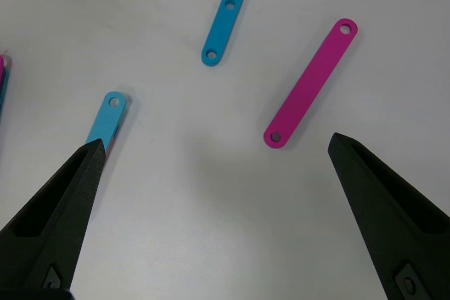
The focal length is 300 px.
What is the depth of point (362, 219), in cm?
10.2
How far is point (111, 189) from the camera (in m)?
0.262
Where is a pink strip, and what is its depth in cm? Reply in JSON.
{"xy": [300, 98], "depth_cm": 24.8}
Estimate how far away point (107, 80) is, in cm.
27.6
